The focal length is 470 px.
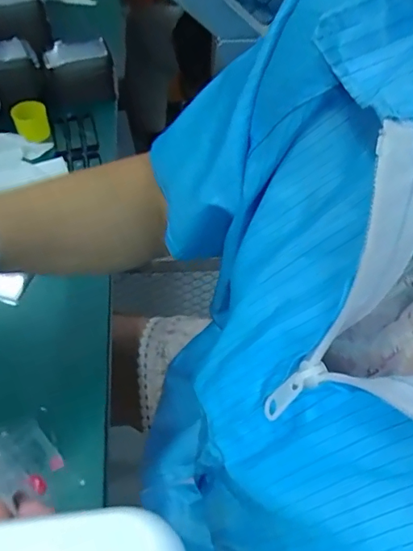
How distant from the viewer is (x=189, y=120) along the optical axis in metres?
0.320

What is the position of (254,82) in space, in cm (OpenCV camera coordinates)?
(2.5, -9.9, 25.1)

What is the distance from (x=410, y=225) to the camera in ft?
0.495

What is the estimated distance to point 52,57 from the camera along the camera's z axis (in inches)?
23.66

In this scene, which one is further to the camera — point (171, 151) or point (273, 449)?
point (171, 151)

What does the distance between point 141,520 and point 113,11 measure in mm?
1120

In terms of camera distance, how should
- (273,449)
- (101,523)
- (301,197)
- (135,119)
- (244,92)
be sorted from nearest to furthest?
(101,523) → (273,449) → (301,197) → (244,92) → (135,119)

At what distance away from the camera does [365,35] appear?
7.30 inches

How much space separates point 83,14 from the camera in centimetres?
88.5

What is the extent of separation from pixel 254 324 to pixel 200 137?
0.448ft

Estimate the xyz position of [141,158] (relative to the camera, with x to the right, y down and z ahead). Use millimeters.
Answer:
(-48, -86, 357)

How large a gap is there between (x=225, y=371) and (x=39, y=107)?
0.481 meters

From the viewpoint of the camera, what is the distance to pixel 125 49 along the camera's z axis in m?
1.292

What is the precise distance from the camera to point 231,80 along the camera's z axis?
0.960ft

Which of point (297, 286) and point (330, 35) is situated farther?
point (297, 286)

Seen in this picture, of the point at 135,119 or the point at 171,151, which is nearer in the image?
the point at 171,151

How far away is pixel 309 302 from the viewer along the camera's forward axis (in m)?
0.201

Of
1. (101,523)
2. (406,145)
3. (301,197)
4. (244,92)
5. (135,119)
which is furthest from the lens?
(135,119)

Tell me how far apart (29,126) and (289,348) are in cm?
49.4

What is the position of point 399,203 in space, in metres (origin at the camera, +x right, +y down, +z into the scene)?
(0.059, -0.022, 0.149)

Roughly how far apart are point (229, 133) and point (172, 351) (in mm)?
340

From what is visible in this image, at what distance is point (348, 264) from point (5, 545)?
168 millimetres

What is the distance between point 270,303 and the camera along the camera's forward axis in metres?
0.220
